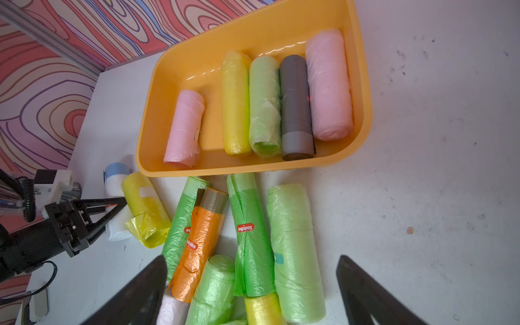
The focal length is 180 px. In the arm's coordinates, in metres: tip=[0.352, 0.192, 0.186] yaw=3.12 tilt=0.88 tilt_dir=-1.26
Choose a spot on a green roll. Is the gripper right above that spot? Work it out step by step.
Green roll: at (298, 285)
Spot straight below the gripper: (293, 249)
Gap right in the picture ~ 0.003 m
Gap up in the picture ~ -0.033 m
Picture right, in the arm's axes = (cos(yaw), sin(yaw)) = (cos(3.12), sin(3.12)) = (-1.000, 0.022)
Picture up, in the arm's axes = (-sin(yaw), cos(yaw)) = (-0.022, -1.000)
Move = gap right * picture right + gap up * picture up = 0.003 * (-1.000, 0.022) + (-0.033) * (-0.022, -1.000) = (-0.002, 0.033) m
Goal = tip + move = (0.352, 0.192) + (-0.002, 0.033) = (0.350, 0.225) m
Length of the move = sqrt((-0.002)**2 + 0.033**2) = 0.033 m
Lined up (within 0.02 m)? 0.033 >= 0.02, so no
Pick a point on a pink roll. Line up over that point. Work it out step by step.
Pink roll: at (329, 85)
Spot straight below the gripper: (293, 249)
Gap right in the picture ~ 0.063 m
Gap up in the picture ~ 0.189 m
Picture right, in the arm's axes = (cos(yaw), sin(yaw)) = (cos(3.12), sin(3.12)) = (-1.000, 0.022)
Picture up, in the arm's axes = (-sin(yaw), cos(yaw)) = (-0.022, -1.000)
Move = gap right * picture right + gap up * picture up = 0.063 * (-1.000, 0.022) + 0.189 * (-0.022, -1.000) = (-0.067, -0.188) m
Goal = tip + move = (0.352, 0.192) + (-0.067, -0.188) = (0.285, 0.004) m
Length of the move = sqrt((-0.067)**2 + (-0.188)**2) = 0.200 m
Already lined up (within 0.02 m)? 0.200 >= 0.02, so no
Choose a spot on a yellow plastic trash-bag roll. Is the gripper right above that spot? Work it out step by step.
Yellow plastic trash-bag roll: at (149, 226)
Spot straight below the gripper: (293, 249)
Gap right in the picture ~ -0.237 m
Gap up in the picture ~ 0.026 m
Picture right, in the arm's axes = (cos(yaw), sin(yaw)) = (cos(3.12), sin(3.12)) = (-1.000, 0.022)
Picture up, in the arm's axes = (-sin(yaw), cos(yaw)) = (-0.022, -1.000)
Move = gap right * picture right + gap up * picture up = -0.237 * (-1.000, 0.022) + 0.026 * (-0.022, -1.000) = (0.236, -0.031) m
Goal = tip + move = (0.352, 0.192) + (0.236, -0.031) = (0.588, 0.161) m
Length of the move = sqrt(0.236**2 + (-0.031)**2) = 0.238 m
Lined up (within 0.02 m)? 0.238 >= 0.02, so no
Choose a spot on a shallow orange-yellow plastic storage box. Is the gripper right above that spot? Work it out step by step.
Shallow orange-yellow plastic storage box: at (273, 32)
Spot straight below the gripper: (293, 249)
Gap right in the picture ~ -0.010 m
Gap up in the picture ~ 0.323 m
Picture right, in the arm's axes = (cos(yaw), sin(yaw)) = (cos(3.12), sin(3.12)) = (-1.000, 0.022)
Picture up, in the arm's axes = (-sin(yaw), cos(yaw)) = (-0.022, -1.000)
Move = gap right * picture right + gap up * picture up = -0.010 * (-1.000, 0.022) + 0.323 * (-0.022, -1.000) = (0.003, -0.323) m
Goal = tip + move = (0.352, 0.192) + (0.003, -0.323) = (0.355, -0.131) m
Length of the move = sqrt(0.003**2 + (-0.323)**2) = 0.323 m
Lined up (within 0.02 m)? 0.323 >= 0.02, so no
